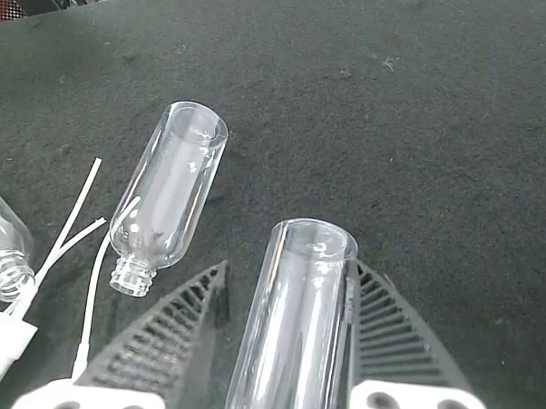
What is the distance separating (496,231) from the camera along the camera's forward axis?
7.99 inches

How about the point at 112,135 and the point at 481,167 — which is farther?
the point at 112,135

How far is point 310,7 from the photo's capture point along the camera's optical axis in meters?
0.32

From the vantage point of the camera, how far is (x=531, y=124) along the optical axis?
0.767ft

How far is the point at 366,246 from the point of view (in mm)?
207

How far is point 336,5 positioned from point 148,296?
252mm

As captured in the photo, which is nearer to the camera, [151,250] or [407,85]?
[151,250]

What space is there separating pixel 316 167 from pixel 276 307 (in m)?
0.10

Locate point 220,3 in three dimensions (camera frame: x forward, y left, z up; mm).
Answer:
(340, 43, 167)

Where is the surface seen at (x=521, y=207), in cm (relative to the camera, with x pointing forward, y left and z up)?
(20.8, -12.4, -0.1)

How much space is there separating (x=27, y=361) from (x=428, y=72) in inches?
10.99

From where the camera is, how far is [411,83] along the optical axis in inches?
10.31

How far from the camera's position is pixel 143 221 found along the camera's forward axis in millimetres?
200

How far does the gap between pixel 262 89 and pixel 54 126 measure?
5.81 inches

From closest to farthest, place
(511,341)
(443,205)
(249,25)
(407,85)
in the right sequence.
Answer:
1. (511,341)
2. (443,205)
3. (407,85)
4. (249,25)

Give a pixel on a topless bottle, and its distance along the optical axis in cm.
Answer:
(166, 198), 20.7 cm

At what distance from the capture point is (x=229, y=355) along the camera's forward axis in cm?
18.3

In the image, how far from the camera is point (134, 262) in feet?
0.64
